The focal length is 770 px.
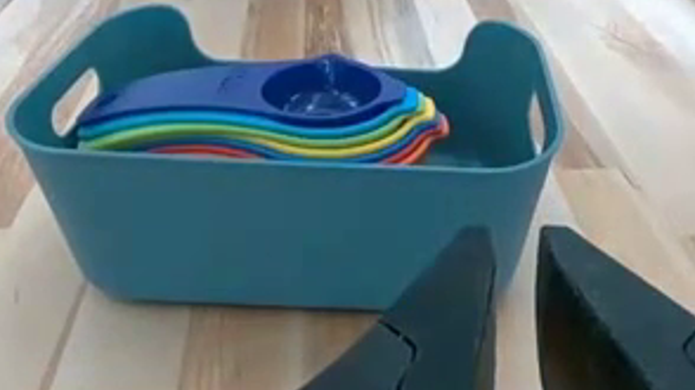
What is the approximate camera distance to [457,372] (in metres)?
0.067

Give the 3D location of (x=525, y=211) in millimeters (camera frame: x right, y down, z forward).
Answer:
(68, 6, 287)

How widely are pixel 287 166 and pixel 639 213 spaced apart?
0.646 feet

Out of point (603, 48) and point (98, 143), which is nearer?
point (98, 143)

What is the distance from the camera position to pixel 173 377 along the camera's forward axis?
0.294m

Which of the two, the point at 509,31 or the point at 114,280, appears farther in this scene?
the point at 509,31

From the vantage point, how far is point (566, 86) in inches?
19.19

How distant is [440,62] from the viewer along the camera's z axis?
51.8cm

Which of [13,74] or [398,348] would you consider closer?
[398,348]

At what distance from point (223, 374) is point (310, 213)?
68 millimetres

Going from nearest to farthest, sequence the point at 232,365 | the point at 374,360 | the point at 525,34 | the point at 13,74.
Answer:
the point at 374,360 → the point at 232,365 → the point at 525,34 → the point at 13,74

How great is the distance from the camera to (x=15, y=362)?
302 mm

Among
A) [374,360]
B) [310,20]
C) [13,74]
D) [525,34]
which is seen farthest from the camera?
[310,20]

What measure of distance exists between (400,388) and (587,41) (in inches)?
21.03

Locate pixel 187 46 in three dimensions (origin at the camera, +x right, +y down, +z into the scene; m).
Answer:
(-0.080, -0.076, 0.398)

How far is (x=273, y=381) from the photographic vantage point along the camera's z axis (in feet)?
0.954

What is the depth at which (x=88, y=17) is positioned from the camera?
58.3 centimetres

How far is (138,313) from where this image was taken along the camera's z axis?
1.055 feet

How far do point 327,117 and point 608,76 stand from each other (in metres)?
0.280

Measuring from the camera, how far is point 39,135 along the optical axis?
1.013 feet

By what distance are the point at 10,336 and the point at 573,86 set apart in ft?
1.140

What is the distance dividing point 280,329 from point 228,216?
5.5 cm

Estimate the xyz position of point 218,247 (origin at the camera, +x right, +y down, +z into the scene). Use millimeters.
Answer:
(-47, 19, 297)
